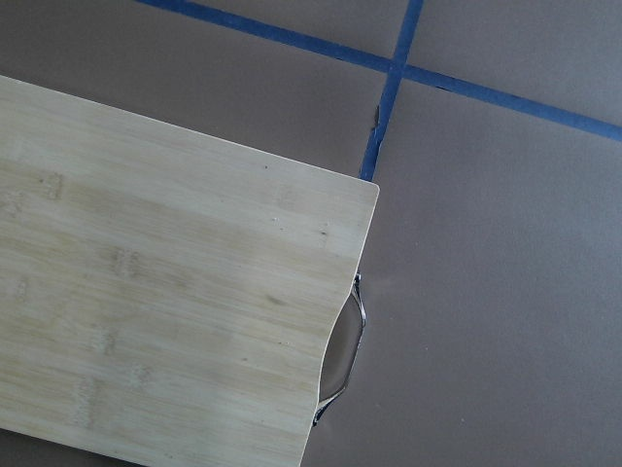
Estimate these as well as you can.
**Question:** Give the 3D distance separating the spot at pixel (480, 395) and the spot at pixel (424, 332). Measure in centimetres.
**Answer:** 6.6 cm.

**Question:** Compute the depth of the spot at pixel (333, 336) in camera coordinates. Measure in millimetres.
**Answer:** 336 mm.

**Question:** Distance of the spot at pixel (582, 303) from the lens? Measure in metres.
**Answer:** 0.343 m.

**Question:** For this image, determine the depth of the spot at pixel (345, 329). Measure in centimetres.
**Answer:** 33.7 cm.

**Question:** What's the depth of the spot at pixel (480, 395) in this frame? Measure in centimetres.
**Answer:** 34.4 cm.

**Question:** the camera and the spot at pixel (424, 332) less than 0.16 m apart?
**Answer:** No.

